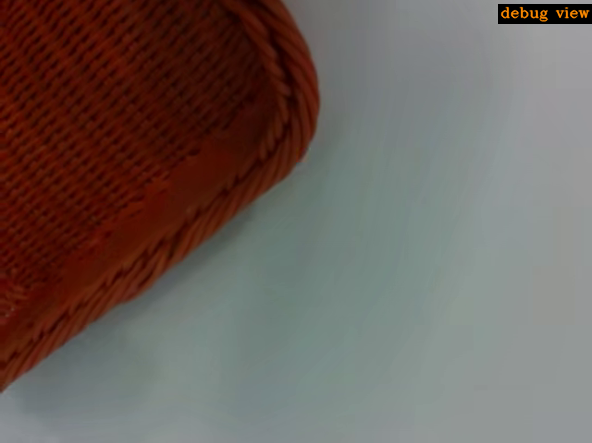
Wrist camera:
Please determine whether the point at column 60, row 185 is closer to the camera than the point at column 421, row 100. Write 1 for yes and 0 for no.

0

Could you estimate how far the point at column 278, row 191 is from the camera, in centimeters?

30.2 cm

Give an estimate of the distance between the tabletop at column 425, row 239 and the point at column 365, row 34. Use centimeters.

10.4 cm

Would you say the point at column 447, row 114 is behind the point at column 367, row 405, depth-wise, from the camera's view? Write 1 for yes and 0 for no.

0

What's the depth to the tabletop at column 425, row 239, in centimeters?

28.5 cm

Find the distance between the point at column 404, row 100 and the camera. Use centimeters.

26.7 cm

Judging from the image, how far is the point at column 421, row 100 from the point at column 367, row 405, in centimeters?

17.5 cm

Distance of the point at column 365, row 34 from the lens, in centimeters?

26.4 cm

